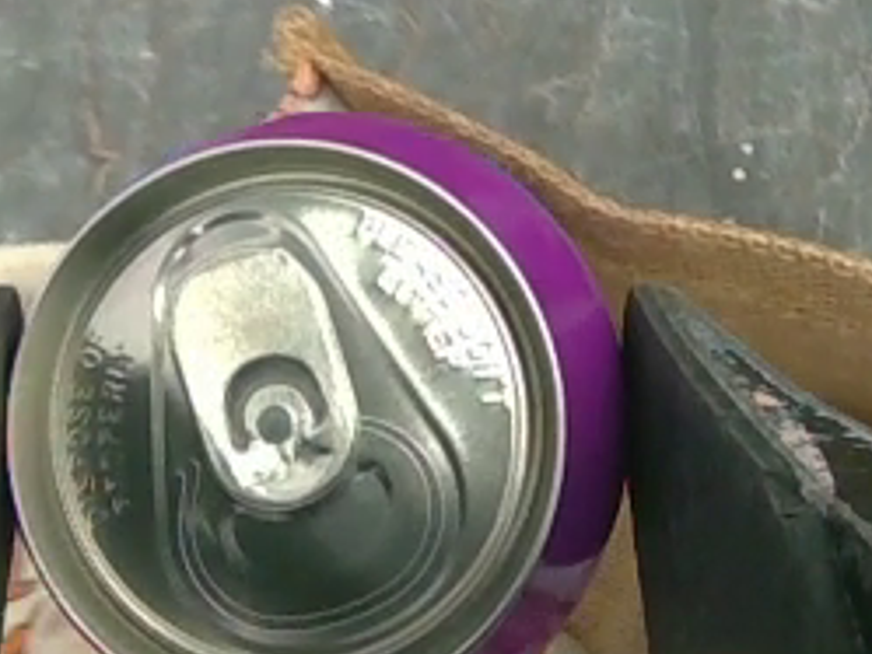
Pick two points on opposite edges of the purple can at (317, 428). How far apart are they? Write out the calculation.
Actual size ≈ 5.8 cm
Endpoints: (12, 428), (621, 428)
Apparent size = 621 − 12 = 609 px
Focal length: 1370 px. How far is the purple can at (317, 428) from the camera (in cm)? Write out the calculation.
Distance from the camera = focal length × actual size ÷ apparent size = 1370 × 5.8 ÷ 609 = 13.0 cm
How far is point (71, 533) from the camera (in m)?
0.129
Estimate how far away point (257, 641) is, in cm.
12.7
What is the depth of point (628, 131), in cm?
37.0
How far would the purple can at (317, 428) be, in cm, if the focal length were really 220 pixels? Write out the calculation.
Distance from the camera = focal length × actual size ÷ apparent size = 220 × 5.8 ÷ 609 = 2.1 cm
